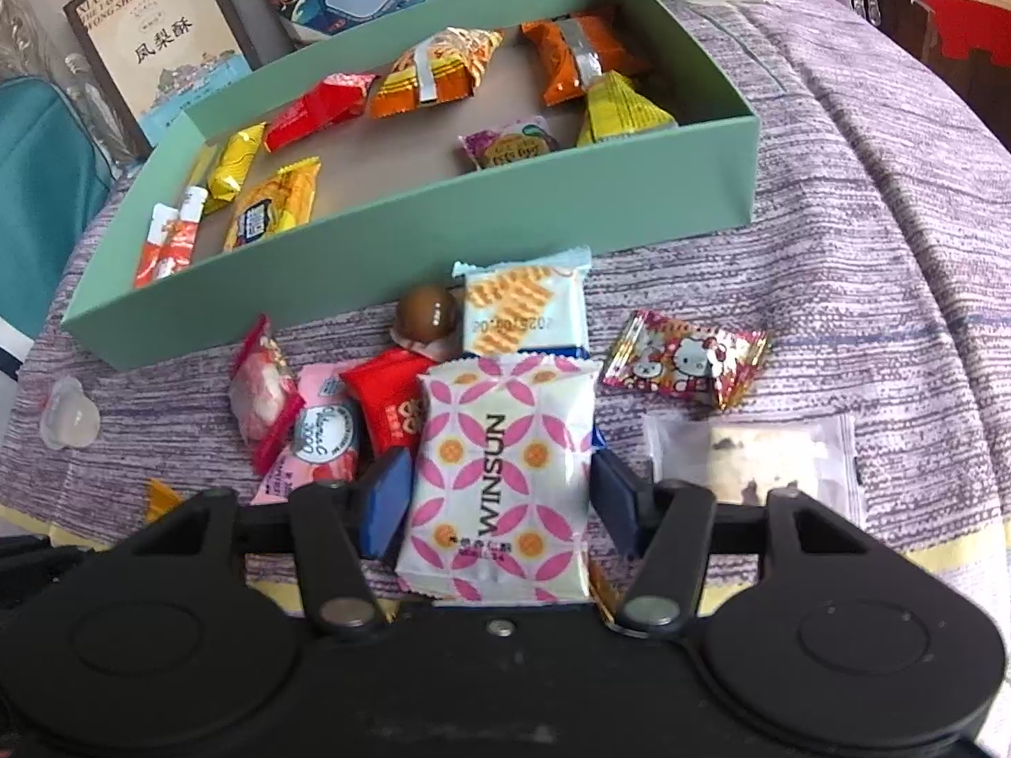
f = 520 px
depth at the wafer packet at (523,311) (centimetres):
19.3
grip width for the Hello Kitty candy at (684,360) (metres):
0.028
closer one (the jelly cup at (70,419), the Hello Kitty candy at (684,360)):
Hello Kitty candy
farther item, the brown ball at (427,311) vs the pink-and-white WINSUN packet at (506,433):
brown ball
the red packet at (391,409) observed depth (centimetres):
18.1
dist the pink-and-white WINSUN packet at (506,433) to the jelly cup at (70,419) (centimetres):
28.2
